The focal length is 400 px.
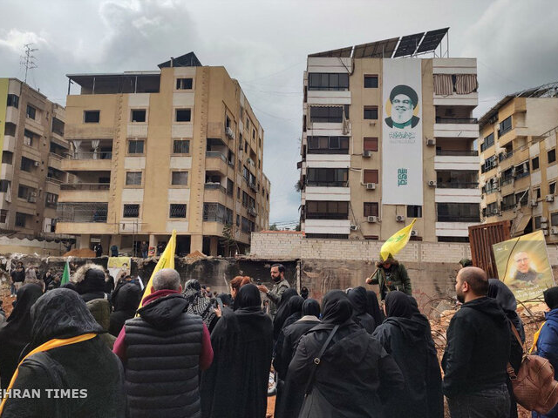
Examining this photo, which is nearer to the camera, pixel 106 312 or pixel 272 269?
pixel 106 312

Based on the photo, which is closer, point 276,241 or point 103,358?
point 103,358

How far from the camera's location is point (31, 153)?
123 ft

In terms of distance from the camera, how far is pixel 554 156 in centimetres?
3019

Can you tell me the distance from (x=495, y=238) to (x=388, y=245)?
4.64 m

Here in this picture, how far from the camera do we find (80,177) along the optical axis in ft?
111

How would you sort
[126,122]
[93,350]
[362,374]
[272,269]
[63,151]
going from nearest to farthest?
[93,350]
[362,374]
[272,269]
[126,122]
[63,151]

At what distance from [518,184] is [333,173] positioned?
58.1ft

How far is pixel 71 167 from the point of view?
32518 mm

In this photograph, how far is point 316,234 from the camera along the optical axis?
95.8 feet

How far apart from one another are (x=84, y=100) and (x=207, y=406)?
3374 cm

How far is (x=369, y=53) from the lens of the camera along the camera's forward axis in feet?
108

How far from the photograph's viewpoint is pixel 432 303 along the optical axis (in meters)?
19.4

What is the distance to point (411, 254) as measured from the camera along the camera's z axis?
2383 cm

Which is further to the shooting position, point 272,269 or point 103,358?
point 272,269

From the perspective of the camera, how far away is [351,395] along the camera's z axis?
2.86 m

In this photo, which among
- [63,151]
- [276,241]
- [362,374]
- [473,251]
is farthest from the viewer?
[63,151]

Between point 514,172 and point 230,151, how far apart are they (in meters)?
25.1

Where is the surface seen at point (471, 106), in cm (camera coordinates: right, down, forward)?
(1446, -771, 2995)

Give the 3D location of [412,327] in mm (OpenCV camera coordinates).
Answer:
(1278, 1136, 3816)

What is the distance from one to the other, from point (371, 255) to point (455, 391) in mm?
21095

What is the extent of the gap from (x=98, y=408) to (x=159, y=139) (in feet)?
101

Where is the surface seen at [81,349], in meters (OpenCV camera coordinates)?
(-1.03, 0.73, 2.14)
